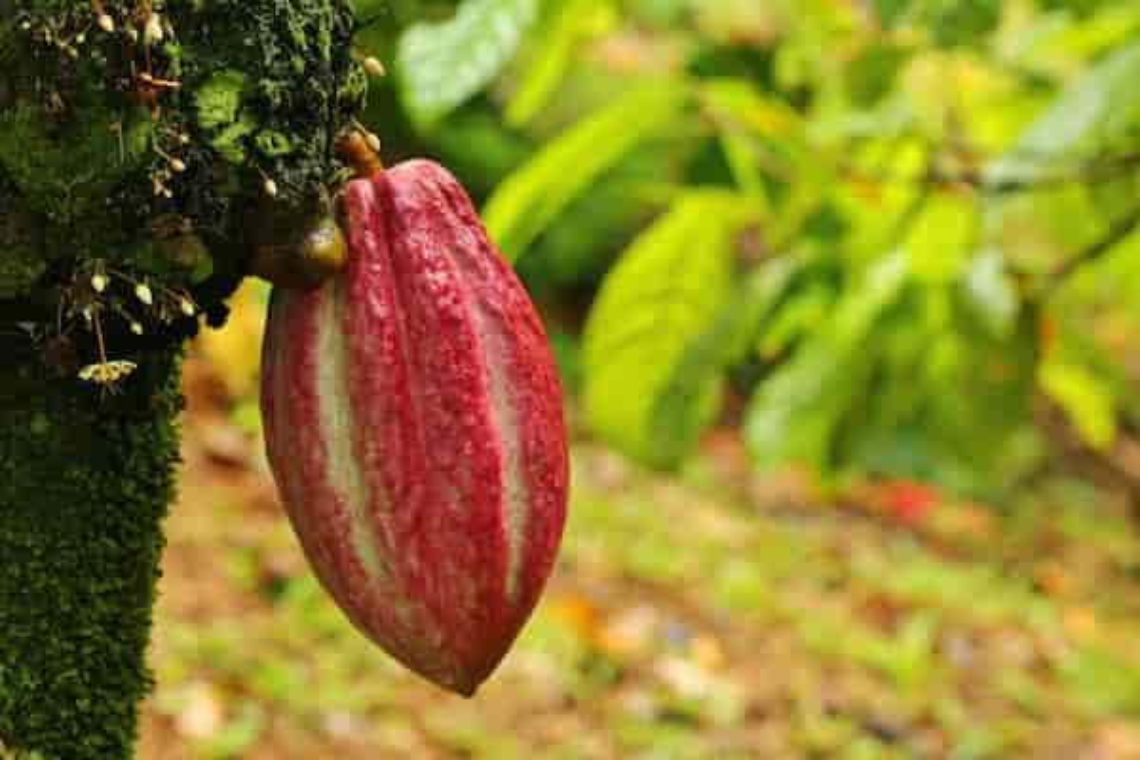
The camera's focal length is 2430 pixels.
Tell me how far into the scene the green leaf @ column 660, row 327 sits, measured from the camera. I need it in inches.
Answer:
It's 57.9 in away.
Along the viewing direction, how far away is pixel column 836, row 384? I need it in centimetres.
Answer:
The camera is 151.8 cm from pixel column 836, row 384.
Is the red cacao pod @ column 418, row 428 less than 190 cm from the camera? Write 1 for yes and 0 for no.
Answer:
1
